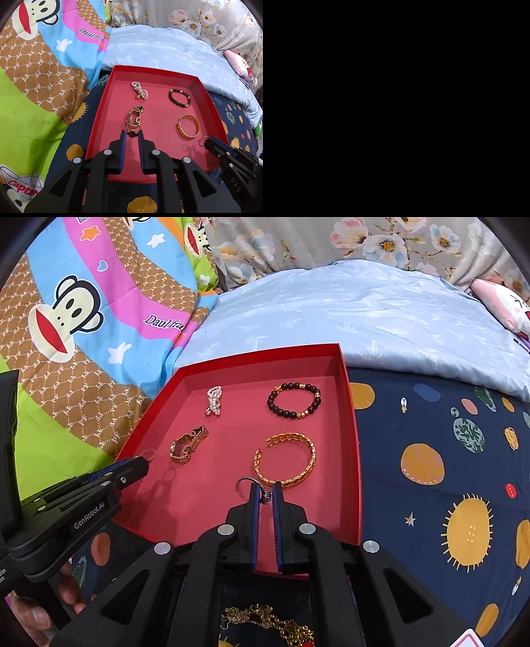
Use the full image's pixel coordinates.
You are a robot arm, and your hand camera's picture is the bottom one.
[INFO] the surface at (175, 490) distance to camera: 20 cm
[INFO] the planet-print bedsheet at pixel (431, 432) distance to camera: 17 cm
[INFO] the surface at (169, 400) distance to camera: 27 cm
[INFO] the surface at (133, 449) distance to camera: 21 cm
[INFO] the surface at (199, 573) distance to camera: 5 cm
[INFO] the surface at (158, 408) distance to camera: 25 cm
